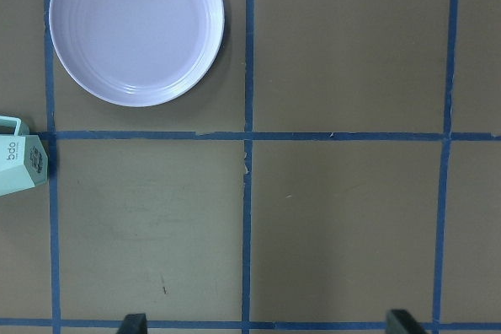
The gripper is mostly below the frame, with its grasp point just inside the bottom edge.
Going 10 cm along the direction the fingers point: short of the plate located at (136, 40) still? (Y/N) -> Y
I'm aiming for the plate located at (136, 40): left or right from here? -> left
